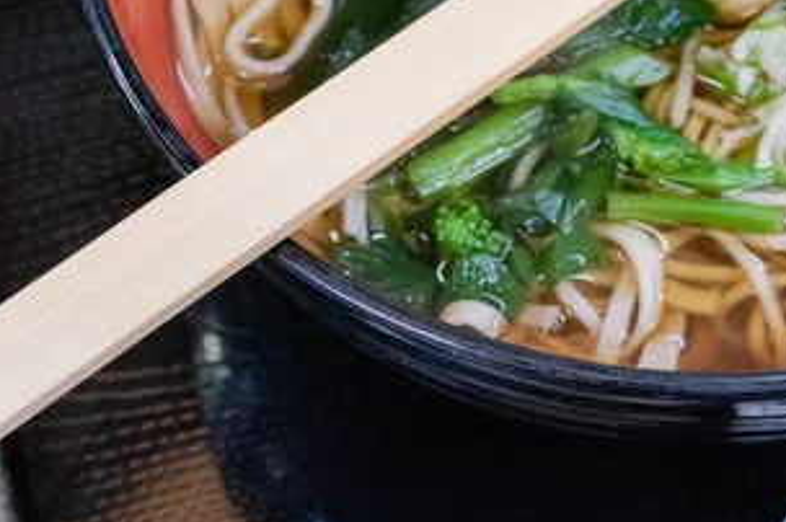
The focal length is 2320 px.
What's the depth to the green stem @ (696, 213)?

about 399 mm

What's the depth of the surface at (722, 277) in this frame?

about 404 mm

How far into the scene is the surface at (308, 479), counting from the camera?

about 423 mm

